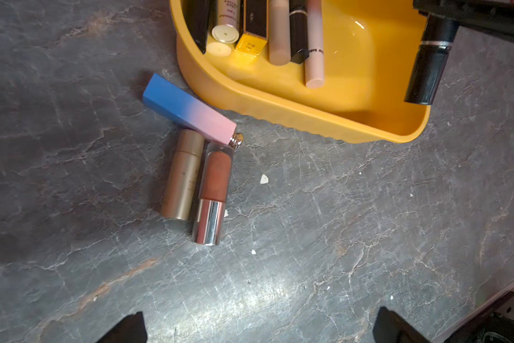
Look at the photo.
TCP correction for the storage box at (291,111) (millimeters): right by 22 / up by 54
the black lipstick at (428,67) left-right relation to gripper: right
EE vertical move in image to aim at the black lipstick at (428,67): up
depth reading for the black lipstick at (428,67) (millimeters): 179
